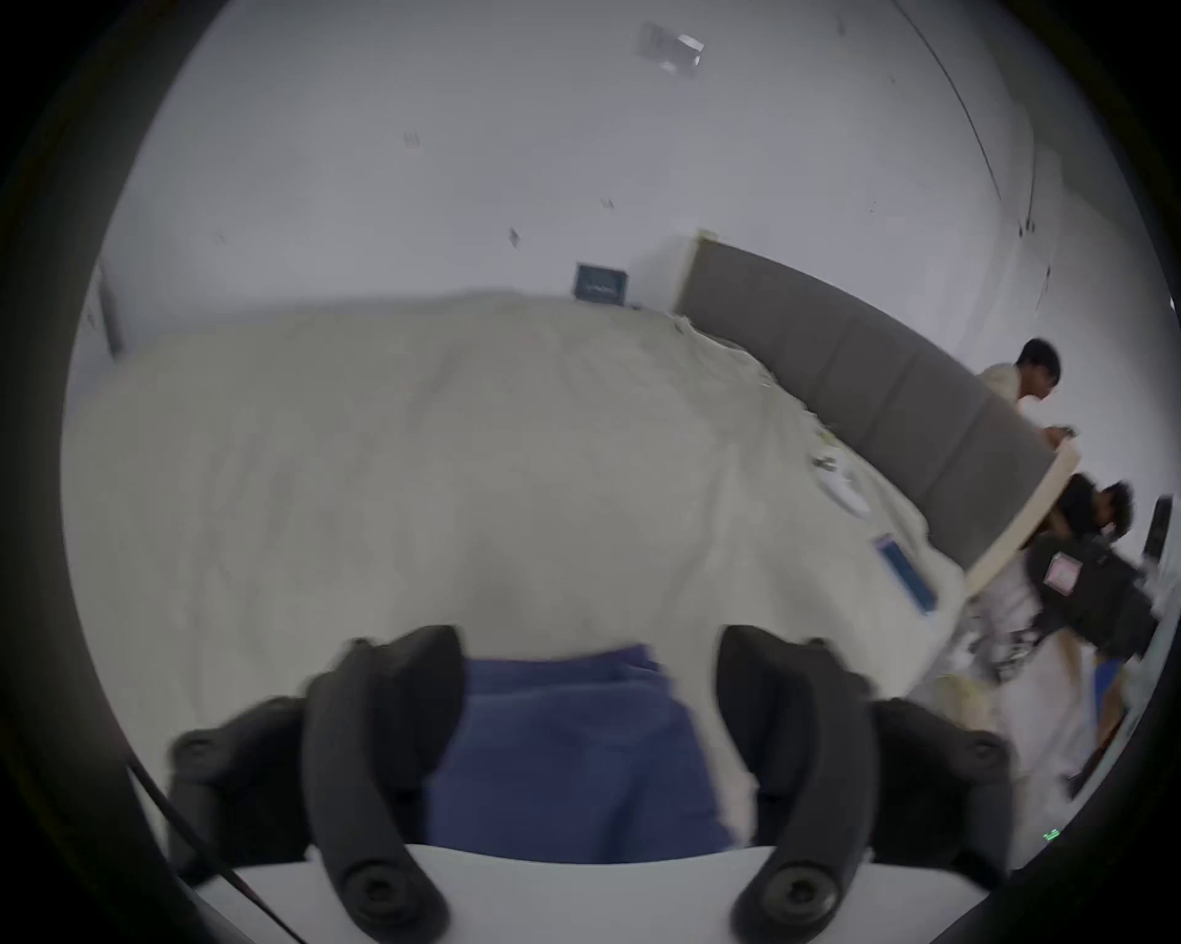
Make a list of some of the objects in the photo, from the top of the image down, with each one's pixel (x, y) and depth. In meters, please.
- blue rectangular box: [598, 284]; 1.064 m
- white plastic object: [833, 468]; 0.484 m

